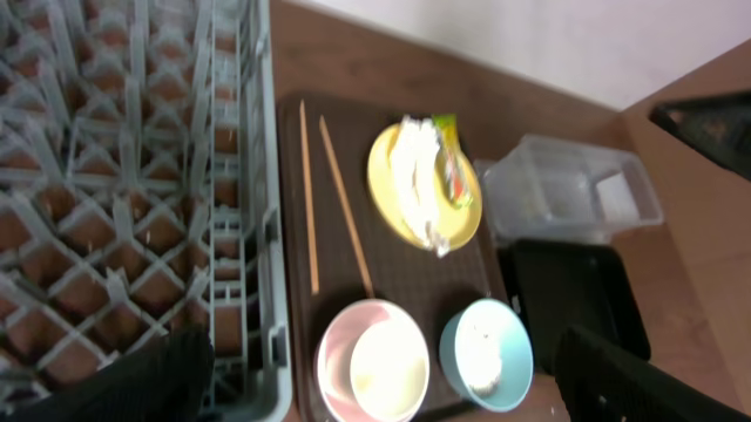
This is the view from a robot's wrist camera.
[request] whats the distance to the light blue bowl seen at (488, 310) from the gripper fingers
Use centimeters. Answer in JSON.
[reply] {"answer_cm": 41.5}
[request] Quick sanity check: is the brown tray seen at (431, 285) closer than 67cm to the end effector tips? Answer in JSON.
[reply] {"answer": true}
